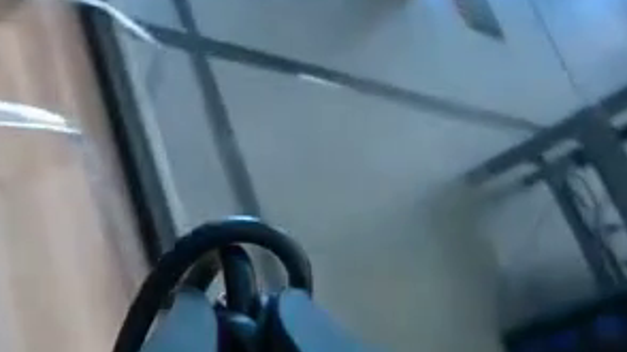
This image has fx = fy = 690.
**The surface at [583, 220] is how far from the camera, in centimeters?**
Approx. 302.0cm.

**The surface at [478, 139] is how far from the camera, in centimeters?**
Approx. 328.5cm.

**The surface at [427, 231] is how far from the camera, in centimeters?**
Approx. 258.3cm.

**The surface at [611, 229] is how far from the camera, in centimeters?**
Approx. 302.5cm.

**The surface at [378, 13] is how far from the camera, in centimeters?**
Approx. 320.1cm.

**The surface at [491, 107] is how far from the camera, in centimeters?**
Approx. 354.8cm.

